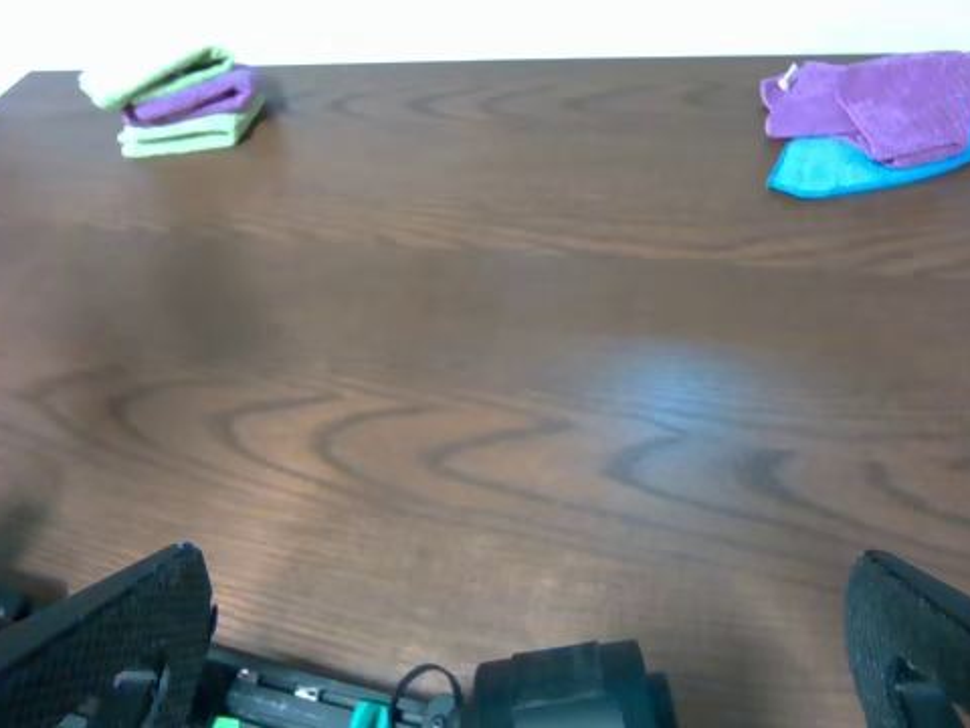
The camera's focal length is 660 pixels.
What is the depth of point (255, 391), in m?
0.565
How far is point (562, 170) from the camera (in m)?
0.683
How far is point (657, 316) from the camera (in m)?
0.547
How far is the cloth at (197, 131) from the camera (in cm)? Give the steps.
Real size ≈ 17.7 cm
Opposite edges: (122, 150), (256, 117)
Apparent size = √((256 − 122)² + (150 − 117)²) = 138 px
Distance = focal length × real size ÷ apparent size = 660 × 17.7 ÷ 138 = 84.7 cm
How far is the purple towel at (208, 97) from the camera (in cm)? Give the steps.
Real size ≈ 16.0 cm
Opposite edges: (133, 126), (256, 80)
Apparent size = √((256 − 133)² + (126 − 80)²) = 131 px
Distance = focal length × real size ÷ apparent size = 660 × 16.0 ÷ 131 = 80.6 cm
